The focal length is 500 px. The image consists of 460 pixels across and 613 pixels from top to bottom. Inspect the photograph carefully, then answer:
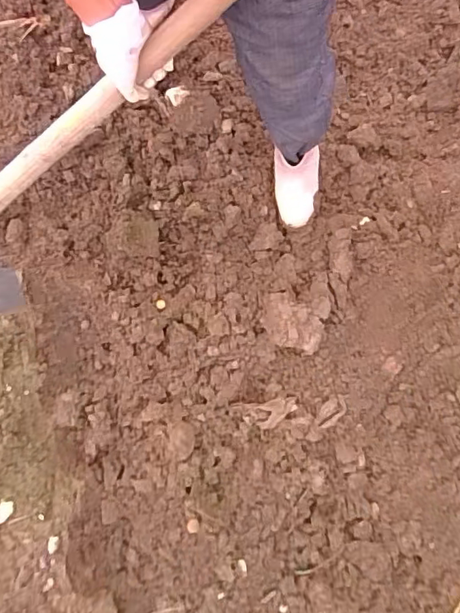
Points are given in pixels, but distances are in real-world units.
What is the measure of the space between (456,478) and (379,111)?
801 mm

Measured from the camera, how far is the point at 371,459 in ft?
3.716

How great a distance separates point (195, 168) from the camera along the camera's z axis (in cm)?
111.9

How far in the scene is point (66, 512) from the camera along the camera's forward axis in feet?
3.706

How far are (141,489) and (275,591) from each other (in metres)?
0.313

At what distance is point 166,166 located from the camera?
1.120 meters

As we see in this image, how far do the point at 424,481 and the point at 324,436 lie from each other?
21.7 centimetres

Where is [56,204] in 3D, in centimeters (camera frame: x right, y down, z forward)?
(-40.3, -25.5, 115.1)

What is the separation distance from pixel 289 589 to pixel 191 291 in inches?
23.13

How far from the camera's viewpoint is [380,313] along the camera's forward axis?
1.137m

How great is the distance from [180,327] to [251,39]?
673mm

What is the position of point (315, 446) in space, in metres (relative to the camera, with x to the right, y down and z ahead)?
(0.176, 0.250, 1.119)

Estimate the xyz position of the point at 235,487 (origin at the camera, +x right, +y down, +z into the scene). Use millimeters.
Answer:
(13, 321, 1110)

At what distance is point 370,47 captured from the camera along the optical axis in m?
1.114

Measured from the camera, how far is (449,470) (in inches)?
44.28

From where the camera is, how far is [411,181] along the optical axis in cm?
111.0

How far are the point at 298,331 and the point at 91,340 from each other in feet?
1.517

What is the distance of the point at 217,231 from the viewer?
3.764 ft
